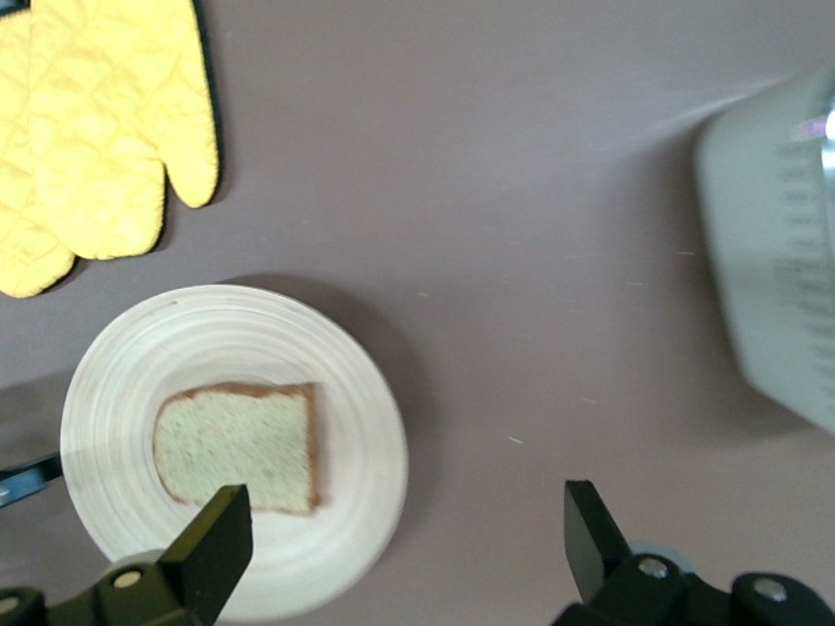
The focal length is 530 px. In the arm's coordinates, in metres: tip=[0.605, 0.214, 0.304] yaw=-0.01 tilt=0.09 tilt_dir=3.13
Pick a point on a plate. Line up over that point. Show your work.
Plate: pixel (197, 336)
Spot straight below the gripper: (459, 326)
Offset right in the image ≈ -0.223 m
Offset up in the image ≈ -0.004 m
Image right, in the arm's axes = (cos(yaw), sin(yaw)) = (cos(-0.01), sin(-0.01)) = (1.000, -0.010)
Image up, in the arm's axes = (-sin(yaw), cos(yaw)) = (0.010, 1.000)
Move = offset right × image right + offset up × image up = -0.223 × (1.000, -0.010) + (-0.004) × (0.010, 1.000) = (-0.223, -0.002) m
Target = tip + move = (0.605, 0.214) + (-0.223, -0.002) = (0.382, 0.212) m
Length of the move = √((-0.223)² + (-0.002)²) = 0.223 m
Lined up before the move (within 0.02 m)? 0.223 ≥ 0.02, so no
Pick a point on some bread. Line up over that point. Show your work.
Bread: pixel (222, 434)
Spot straight below the gripper: (459, 326)
Offset right in the image ≈ -0.209 m
Offset up in the image ≈ -0.093 m
Image right, in the arm's axes = (cos(yaw), sin(yaw)) = (cos(-0.01), sin(-0.01)) = (1.000, -0.010)
Image up, in the arm's axes = (-sin(yaw), cos(yaw)) = (0.010, 1.000)
Move = offset right × image right + offset up × image up = -0.209 × (1.000, -0.010) + (-0.093) × (0.010, 1.000) = (-0.210, -0.091) m
Target = tip + move = (0.605, 0.214) + (-0.210, -0.091) = (0.395, 0.123) m
Length of the move = √((-0.210)² + (-0.091)²) = 0.229 m
Lined up before the move (within 0.02 m)? 0.229 ≥ 0.02, so no
